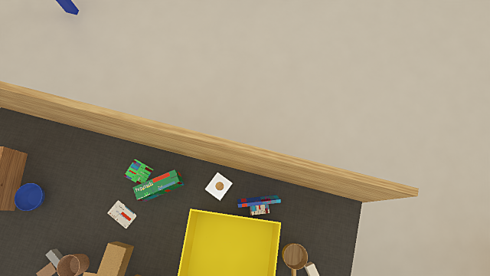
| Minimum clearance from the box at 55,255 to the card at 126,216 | 188 millimetres |
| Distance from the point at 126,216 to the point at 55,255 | 238 millimetres |
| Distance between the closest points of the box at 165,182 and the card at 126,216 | 53 millimetres |
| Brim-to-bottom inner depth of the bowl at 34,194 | 37 millimetres |
